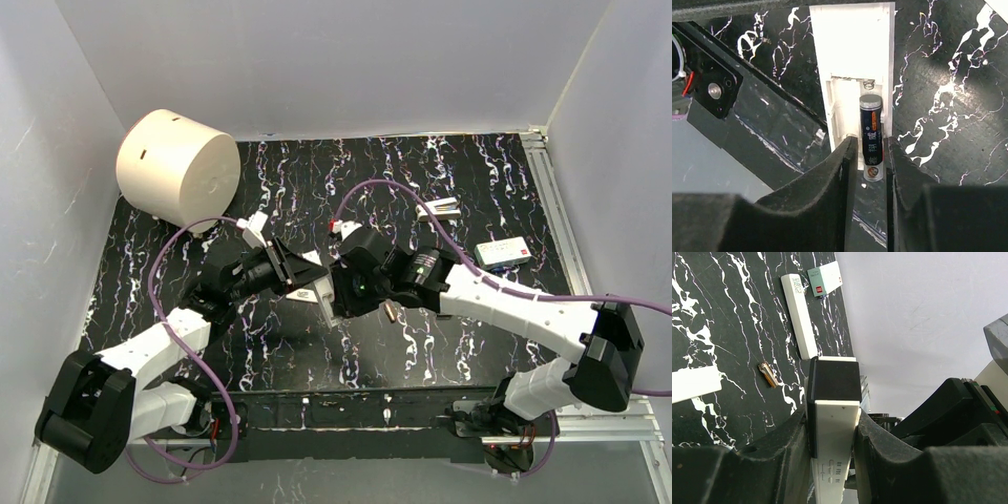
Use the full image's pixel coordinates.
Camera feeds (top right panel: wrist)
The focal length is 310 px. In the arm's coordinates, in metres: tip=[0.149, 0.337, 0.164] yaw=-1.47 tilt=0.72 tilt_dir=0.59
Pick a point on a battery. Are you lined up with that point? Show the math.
Battery: at (871, 135)
Going straight down, the gripper lands at: (868, 143)
Offset right in the picture ≈ 0.005 m
Offset up in the picture ≈ 0.008 m
Picture right, in the arm's axes = (cos(yaw), sin(yaw)) = (cos(-1.47), sin(-1.47)) = (0.101, -0.995)
Picture up, in the arm's axes = (-sin(yaw), cos(yaw)) = (0.995, 0.101)
Move = offset right * picture right + offset up * picture up = 0.005 * (0.101, -0.995) + 0.008 * (0.995, 0.101) = (0.008, -0.004) m
New position = tip + move = (0.149, 0.337) + (0.008, -0.004) = (0.157, 0.333) m
Length of the move = sqrt(0.008^2 + (-0.004)^2) = 0.009 m
Lined up (within 0.02 m)? 0.009 < 0.02, so yes
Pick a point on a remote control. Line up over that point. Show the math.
Remote control: at (856, 47)
Going straight down, the gripper lands at: (868, 143)
Offset right in the picture ≈ 0.006 m, ignoring height (the point only appears left of the landing spot because of the viewpoint)
Offset up in the picture ≈ 0.047 m
Picture right, in the arm's axes = (cos(yaw), sin(yaw)) = (cos(-1.47), sin(-1.47)) = (0.101, -0.995)
Picture up, in the arm's axes = (-sin(yaw), cos(yaw)) = (0.995, 0.101)
Move = offset right * picture right + offset up * picture up = 0.006 * (0.101, -0.995) + 0.047 * (0.995, 0.101) = (0.047, -0.001) m
New position = tip + move = (0.149, 0.337) + (0.047, -0.001) = (0.196, 0.336) m
Length of the move = sqrt(0.047^2 + (-0.001)^2) = 0.047 m
Lined up already (within 0.02 m)? 0.047 >= 0.02, so no
